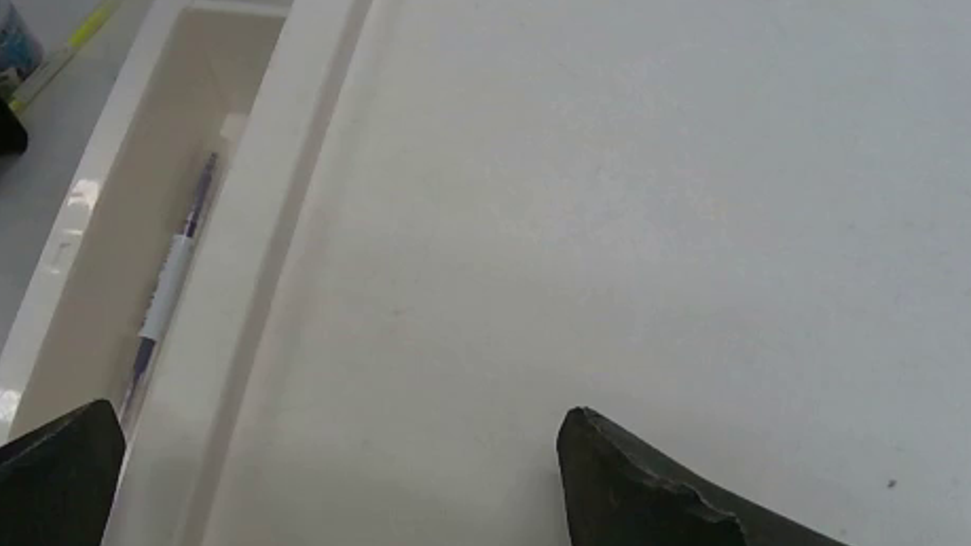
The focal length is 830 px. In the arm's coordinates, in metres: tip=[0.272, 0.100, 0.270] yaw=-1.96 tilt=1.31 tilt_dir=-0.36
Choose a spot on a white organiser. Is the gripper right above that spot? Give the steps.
White organiser: pixel (652, 115)
Spot straight below the gripper: (344, 439)
Offset right in the image ≈ 0.067 m
Offset up in the image ≈ 0.072 m
Image right, in the arm's axes = (cos(yaw), sin(yaw)) = (cos(-1.96), sin(-1.96)) = (-0.379, -0.925)
Image up, in the arm's axes = (-sin(yaw), cos(yaw)) = (0.925, -0.379)
Move = offset right × image right + offset up × image up = 0.067 × (-0.379, -0.925) + 0.072 × (0.925, -0.379) = (0.041, -0.089) m
New position = tip + move = (0.272, 0.100) + (0.041, -0.089) = (0.313, 0.011) m
Length of the move = √(0.041² + (-0.089)²) = 0.098 m
Lined up (within 0.02 m)? 0.098 ≥ 0.02, so no
